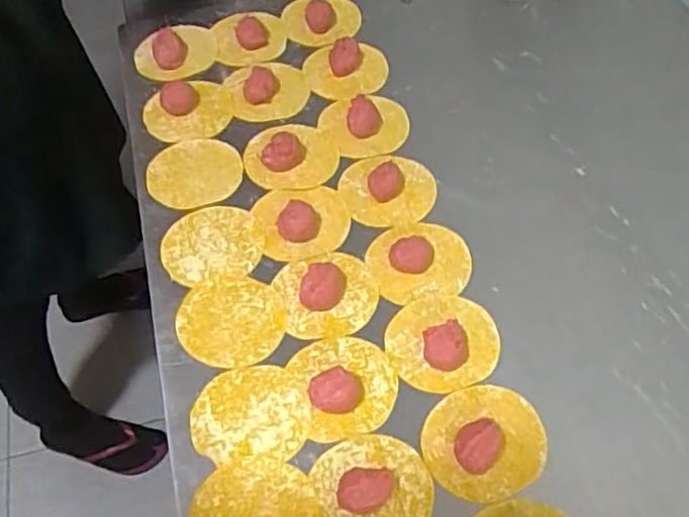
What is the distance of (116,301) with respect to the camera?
1.43m

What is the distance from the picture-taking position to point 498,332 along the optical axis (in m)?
0.54

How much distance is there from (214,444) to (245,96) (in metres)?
0.34

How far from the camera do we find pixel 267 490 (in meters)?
0.47

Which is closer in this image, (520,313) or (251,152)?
(520,313)

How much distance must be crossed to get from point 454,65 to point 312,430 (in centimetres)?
40.4

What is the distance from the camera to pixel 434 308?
0.55 m

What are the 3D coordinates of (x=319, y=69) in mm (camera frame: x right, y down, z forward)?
(-25, -192, 693)

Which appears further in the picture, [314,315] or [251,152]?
[251,152]

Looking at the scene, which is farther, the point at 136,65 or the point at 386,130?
the point at 136,65

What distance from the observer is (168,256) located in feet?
1.90

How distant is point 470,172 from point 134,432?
93.4cm

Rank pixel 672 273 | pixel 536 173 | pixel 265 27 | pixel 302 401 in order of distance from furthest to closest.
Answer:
pixel 265 27 > pixel 536 173 > pixel 672 273 > pixel 302 401

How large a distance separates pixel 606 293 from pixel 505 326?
0.294 ft

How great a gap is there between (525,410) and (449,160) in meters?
0.24

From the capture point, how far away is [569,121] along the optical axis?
0.66m

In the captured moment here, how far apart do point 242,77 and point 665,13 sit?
0.45 metres

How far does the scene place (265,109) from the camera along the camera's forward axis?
670mm

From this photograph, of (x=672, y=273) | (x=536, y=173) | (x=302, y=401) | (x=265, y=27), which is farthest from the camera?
(x=265, y=27)

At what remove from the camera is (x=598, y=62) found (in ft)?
2.31

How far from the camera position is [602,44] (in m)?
0.71

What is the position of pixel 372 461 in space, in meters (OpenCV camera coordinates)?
(0.020, 0.143, 0.480)

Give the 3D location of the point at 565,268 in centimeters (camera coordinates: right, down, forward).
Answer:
(18.3, 0.8, 56.7)
